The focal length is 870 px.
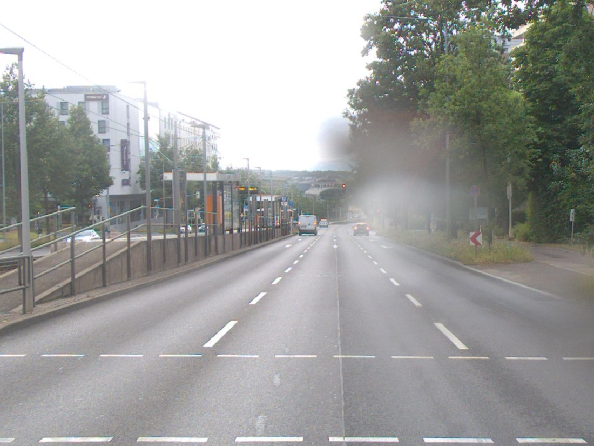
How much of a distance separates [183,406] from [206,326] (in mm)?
6037

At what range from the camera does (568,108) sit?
47.8 m

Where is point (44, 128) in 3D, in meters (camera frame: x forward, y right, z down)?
(74.45, -21.05, -7.48)

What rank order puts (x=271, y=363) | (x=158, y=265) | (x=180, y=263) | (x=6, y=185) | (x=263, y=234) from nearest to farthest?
1. (x=271, y=363)
2. (x=158, y=265)
3. (x=180, y=263)
4. (x=263, y=234)
5. (x=6, y=185)

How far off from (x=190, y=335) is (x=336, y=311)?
4093 millimetres

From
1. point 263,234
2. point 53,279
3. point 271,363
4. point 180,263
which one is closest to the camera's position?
point 271,363

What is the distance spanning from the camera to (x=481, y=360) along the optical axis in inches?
400

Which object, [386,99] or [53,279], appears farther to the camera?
[386,99]

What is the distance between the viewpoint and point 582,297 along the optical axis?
17713 millimetres

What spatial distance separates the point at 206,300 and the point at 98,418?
10.6 metres

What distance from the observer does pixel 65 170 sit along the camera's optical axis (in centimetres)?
8101

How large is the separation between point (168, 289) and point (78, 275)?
9.70ft

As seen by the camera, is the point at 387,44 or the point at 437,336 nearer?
the point at 437,336

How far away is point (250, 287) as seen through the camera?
71.9 ft

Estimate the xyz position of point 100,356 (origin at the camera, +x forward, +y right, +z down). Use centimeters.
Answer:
(1054, -232, 151)

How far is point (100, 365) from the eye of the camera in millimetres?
9977

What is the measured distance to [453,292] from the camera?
68.7 ft

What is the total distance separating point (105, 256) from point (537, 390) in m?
14.8

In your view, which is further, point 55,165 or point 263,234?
point 55,165

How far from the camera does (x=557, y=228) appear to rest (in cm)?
4935

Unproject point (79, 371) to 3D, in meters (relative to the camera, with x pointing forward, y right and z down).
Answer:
(9.46, -2.31, 1.51)

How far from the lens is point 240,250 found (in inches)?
1781

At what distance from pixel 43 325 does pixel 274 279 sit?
11.8 metres
